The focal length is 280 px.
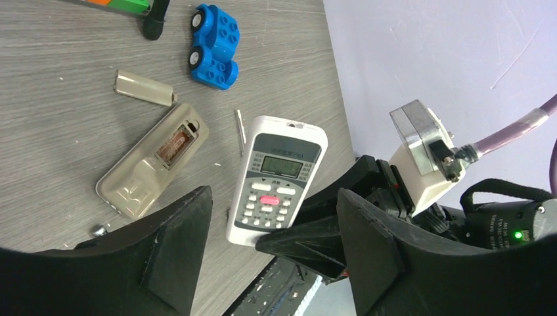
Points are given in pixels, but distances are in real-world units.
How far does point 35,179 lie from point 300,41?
0.479 meters

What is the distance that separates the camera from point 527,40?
1.679ft

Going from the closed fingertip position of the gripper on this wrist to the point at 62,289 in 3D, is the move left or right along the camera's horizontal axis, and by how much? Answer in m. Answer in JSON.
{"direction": "left", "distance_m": 0.036}

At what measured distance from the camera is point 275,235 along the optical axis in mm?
238

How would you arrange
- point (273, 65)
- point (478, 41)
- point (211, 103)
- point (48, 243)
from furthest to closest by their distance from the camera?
1. point (478, 41)
2. point (273, 65)
3. point (211, 103)
4. point (48, 243)

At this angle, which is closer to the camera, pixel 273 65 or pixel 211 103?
pixel 211 103

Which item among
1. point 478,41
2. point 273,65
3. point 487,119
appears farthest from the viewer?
point 487,119

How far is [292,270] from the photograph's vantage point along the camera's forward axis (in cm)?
48.2

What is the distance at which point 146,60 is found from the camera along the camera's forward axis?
29.5 centimetres

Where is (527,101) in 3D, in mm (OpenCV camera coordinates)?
(483, -110, 544)

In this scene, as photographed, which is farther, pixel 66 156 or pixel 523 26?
pixel 523 26

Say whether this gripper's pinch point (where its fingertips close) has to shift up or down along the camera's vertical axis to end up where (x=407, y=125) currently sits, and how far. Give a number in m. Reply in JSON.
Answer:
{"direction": "up", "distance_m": 0.041}

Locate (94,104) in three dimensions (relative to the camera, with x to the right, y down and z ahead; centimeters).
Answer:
(-16.5, -4.9, 25.3)

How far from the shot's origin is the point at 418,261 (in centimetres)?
6.3

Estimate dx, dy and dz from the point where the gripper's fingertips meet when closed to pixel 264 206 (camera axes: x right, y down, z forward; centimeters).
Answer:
(-0.8, 1.8, 6.8)

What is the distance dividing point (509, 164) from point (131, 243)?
2.444ft

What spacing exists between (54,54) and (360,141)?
0.651 meters

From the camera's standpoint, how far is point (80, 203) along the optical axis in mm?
239

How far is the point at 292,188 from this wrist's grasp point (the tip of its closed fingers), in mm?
57

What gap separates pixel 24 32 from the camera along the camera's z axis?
0.710 feet

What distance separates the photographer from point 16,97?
211 mm

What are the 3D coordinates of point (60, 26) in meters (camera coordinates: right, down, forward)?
(-0.183, -0.111, 0.235)

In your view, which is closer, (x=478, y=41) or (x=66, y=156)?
(x=66, y=156)

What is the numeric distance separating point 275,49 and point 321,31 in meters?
0.206

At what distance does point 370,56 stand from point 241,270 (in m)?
0.540

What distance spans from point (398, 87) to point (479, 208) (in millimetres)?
477

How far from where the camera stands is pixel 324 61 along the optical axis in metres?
0.642
